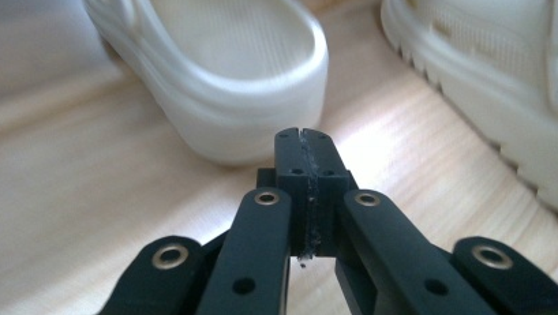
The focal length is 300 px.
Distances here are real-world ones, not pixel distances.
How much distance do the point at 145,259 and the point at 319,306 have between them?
0.097m

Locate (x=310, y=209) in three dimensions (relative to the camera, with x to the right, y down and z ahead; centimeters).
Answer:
(0.9, 1.5, 8.4)

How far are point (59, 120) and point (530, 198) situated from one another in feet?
0.945

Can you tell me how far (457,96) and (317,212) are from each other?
0.174 metres

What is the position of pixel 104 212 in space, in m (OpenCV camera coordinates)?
(-0.091, 0.028, 0.154)

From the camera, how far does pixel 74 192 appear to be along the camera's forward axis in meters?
0.159

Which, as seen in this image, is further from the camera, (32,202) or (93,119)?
(93,119)

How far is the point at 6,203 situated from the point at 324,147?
169 mm

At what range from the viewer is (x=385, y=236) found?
6.3cm

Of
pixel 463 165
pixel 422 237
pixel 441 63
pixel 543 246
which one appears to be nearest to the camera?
pixel 422 237

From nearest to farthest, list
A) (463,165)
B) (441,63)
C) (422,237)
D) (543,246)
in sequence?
(422,237) < (543,246) < (463,165) < (441,63)

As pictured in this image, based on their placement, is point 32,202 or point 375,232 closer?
point 375,232

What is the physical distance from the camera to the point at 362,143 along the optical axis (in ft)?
0.611

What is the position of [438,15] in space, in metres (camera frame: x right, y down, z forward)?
(0.110, -0.098, 0.202)

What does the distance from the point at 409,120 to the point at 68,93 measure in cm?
22.5

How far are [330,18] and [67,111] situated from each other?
21.9cm

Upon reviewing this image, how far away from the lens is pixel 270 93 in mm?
118

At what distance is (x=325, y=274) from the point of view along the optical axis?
0.140 metres

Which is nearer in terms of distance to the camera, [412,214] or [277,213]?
[277,213]

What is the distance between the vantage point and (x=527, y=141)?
0.559 ft

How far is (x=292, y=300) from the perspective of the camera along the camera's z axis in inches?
5.25

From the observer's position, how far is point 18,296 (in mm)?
130

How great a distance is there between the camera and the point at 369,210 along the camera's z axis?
7.2cm
